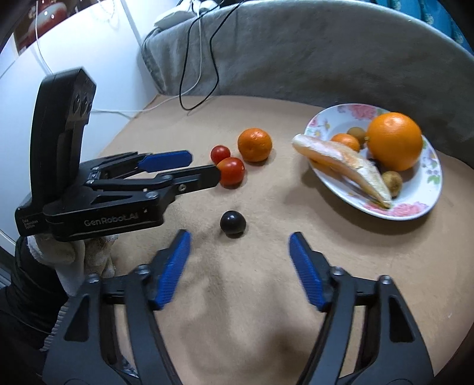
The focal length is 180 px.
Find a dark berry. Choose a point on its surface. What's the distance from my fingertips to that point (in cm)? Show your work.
Where the fingertips would meet: pixel (239, 237), depth ≈ 12.9 cm
Dark berry: pixel (233, 223), depth ≈ 15.9 cm
Ahead = object depth - fingertip depth = 15.9 - 12.9 = 3.0 cm
Right of the fingertips ≈ -0.5 cm
Down from the fingertips ≈ -0.4 cm
Total distance = sqrt(ahead^2 + right^2 + down^2) = sqrt(3.0^2 + (-0.5)^2 + (-0.4)^2) = 3.1 cm
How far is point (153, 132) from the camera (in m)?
0.34
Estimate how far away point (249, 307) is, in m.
0.12
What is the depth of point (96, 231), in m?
0.08
